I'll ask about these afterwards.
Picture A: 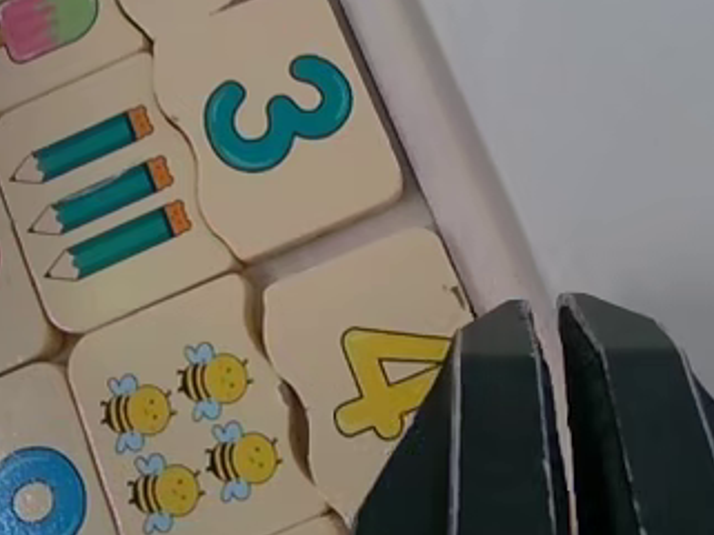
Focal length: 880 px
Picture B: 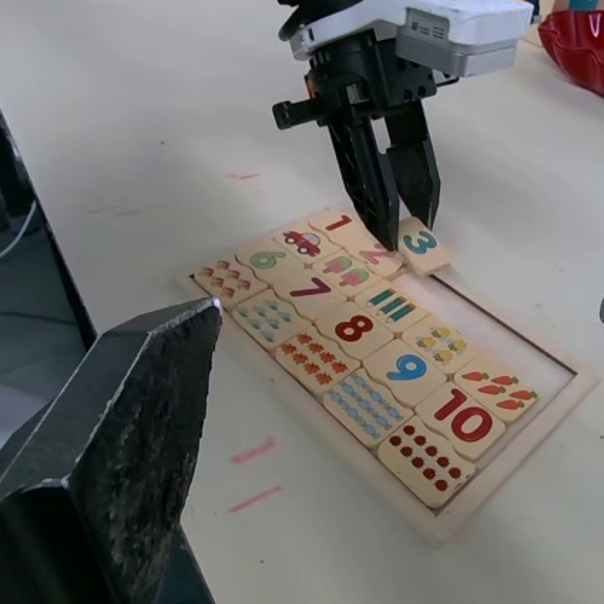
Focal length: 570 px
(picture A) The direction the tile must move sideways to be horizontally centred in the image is right.
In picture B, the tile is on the right.
